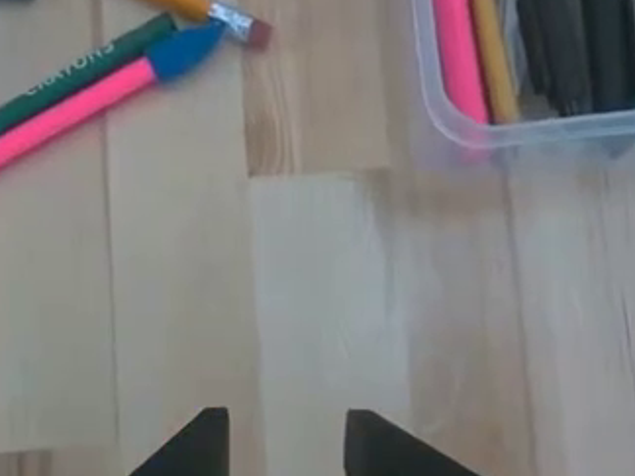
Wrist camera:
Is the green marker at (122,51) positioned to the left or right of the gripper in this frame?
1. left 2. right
1. left

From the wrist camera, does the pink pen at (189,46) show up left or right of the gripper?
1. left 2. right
1. left

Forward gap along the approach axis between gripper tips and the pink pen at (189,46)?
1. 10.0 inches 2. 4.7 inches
2. 4.7 inches

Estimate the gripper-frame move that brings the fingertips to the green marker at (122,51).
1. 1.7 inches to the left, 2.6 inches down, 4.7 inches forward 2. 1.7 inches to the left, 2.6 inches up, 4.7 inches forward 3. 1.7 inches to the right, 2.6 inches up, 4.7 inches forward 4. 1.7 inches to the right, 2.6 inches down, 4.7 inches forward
2. 1.7 inches to the left, 2.6 inches up, 4.7 inches forward

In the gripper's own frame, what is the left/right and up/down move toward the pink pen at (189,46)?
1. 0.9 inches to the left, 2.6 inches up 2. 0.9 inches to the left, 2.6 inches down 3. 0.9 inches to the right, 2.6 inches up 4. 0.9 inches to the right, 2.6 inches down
1. 0.9 inches to the left, 2.6 inches up

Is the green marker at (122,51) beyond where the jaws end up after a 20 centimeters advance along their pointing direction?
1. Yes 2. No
2. No

